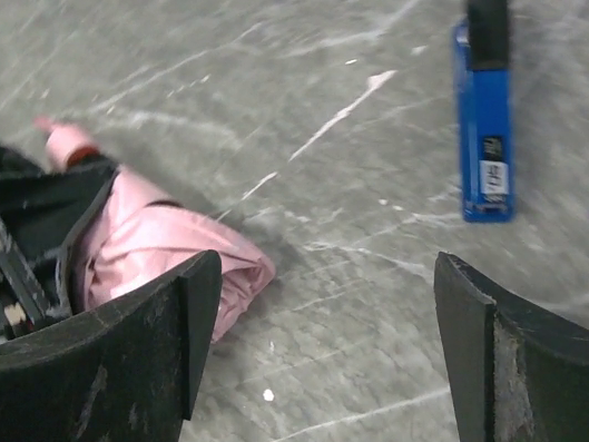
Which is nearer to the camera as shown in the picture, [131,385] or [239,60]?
[131,385]

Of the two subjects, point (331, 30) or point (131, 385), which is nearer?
point (131, 385)

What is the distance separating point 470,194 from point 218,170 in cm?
18.1

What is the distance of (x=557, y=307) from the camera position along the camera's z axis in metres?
0.279

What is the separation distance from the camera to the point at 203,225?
0.301 meters

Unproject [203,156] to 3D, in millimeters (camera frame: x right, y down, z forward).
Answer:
(-67, -49, 369)

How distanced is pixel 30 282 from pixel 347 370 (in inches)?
7.23

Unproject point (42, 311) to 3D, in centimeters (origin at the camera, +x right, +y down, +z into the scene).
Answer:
(-12.2, 4.4, 25.0)

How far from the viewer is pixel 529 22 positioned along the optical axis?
323mm

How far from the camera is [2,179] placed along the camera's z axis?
293mm

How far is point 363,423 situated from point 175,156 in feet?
0.758

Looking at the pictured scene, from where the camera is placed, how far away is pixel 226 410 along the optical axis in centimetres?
32.1

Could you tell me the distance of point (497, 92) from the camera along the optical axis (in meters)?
0.271

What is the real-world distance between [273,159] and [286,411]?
6.69 inches

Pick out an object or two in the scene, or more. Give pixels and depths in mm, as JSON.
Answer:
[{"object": "umbrella", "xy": [160, 244], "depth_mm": 291}]

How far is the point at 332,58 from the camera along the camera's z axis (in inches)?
14.11

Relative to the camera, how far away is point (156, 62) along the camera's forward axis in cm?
40.0

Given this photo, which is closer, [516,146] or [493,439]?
[493,439]
